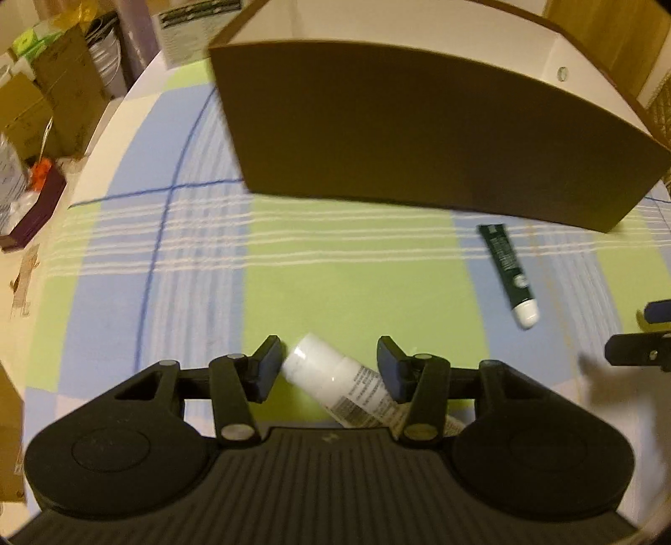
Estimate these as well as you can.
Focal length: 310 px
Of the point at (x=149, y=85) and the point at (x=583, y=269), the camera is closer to the point at (x=583, y=269).
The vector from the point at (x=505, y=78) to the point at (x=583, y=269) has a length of 0.176 m.
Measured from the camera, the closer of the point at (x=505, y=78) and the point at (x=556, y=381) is the point at (x=505, y=78).
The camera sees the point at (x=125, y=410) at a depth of 0.058 m.
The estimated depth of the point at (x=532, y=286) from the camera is 0.190 m.
